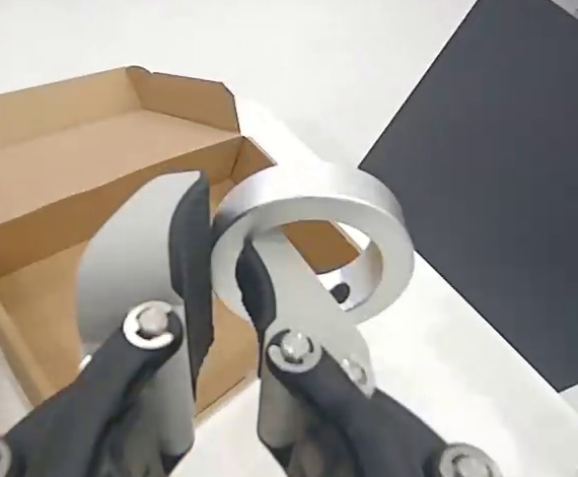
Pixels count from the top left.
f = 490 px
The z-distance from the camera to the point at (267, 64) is 2181 mm.
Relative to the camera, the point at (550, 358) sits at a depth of 1231 mm.
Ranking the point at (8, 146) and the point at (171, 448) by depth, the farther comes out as the point at (8, 146).
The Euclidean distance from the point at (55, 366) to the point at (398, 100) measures 2329 mm.
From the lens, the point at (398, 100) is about 2450 mm away.
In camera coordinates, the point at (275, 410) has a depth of 91 mm.
